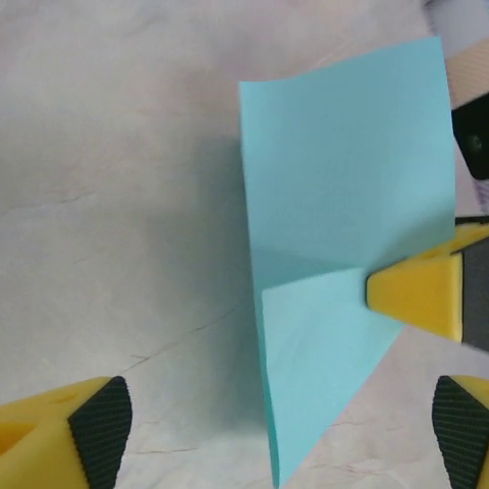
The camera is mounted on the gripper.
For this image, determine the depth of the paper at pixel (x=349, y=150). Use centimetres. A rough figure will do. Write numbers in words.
seventeen centimetres
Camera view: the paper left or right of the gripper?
right
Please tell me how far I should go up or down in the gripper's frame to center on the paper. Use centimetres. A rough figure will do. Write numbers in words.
up three centimetres
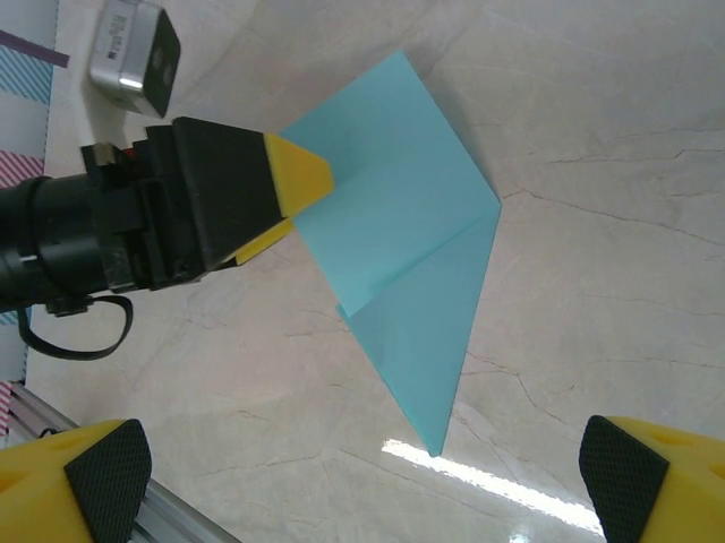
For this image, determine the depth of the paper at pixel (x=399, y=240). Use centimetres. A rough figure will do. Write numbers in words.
twenty-four centimetres
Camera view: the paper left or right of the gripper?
right
